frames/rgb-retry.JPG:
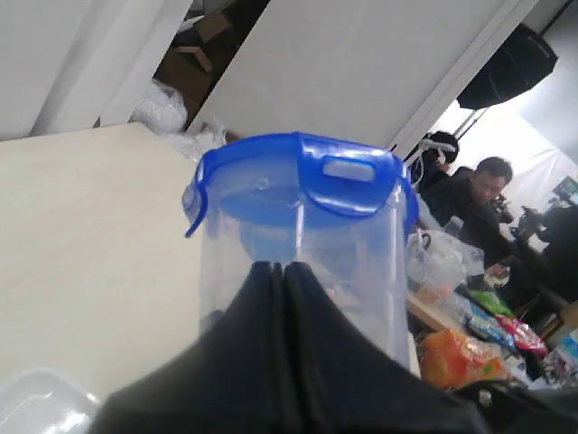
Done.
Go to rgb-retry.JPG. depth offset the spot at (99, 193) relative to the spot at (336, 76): -1.664 meters.
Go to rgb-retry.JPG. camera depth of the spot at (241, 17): 2.615 meters.
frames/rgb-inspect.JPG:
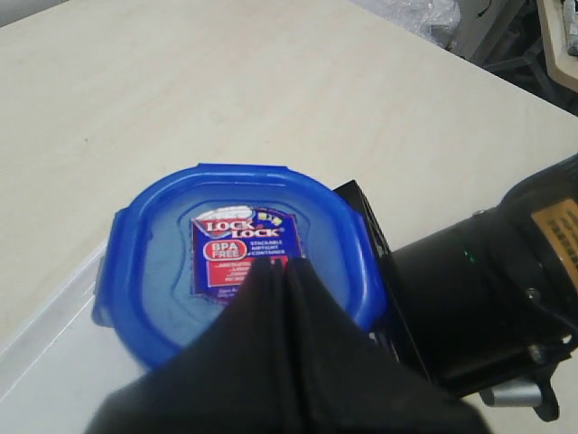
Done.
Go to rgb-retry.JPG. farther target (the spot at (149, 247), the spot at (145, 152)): The spot at (145, 152).
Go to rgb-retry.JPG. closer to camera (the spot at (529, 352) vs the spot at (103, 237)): The spot at (103, 237).
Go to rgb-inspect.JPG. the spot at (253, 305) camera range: 0.090 meters.
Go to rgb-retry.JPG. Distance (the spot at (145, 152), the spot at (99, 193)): 0.207 meters.
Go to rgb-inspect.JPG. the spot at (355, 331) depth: 0.082 meters.
